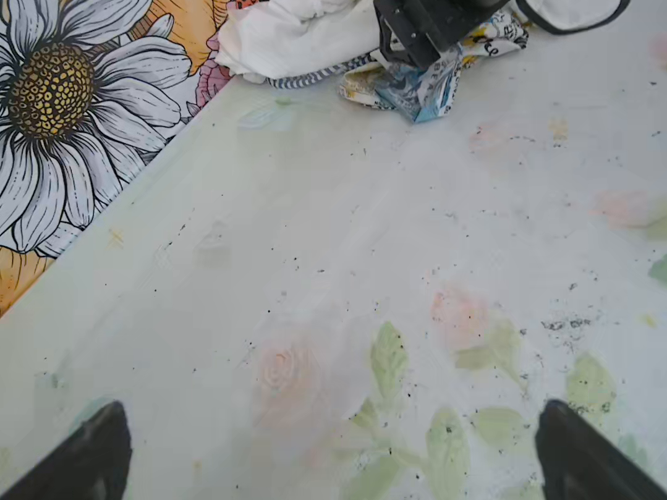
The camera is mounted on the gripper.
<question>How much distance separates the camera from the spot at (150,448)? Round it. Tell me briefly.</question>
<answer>Maybe 37 cm.</answer>
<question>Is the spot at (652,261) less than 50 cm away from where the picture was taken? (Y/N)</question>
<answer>Y</answer>
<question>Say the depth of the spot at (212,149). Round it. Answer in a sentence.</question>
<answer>Its depth is about 51 cm.</answer>
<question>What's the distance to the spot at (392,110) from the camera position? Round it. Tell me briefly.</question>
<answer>Somewhere near 45 cm.</answer>
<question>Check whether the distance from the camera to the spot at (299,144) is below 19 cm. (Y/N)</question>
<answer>N</answer>
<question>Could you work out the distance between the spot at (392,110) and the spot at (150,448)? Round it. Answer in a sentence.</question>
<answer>It comes to 38 cm.</answer>
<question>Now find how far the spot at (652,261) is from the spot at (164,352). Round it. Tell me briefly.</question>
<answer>Roughly 41 cm.</answer>
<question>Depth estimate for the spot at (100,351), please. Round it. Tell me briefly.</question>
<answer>Close to 43 cm.</answer>
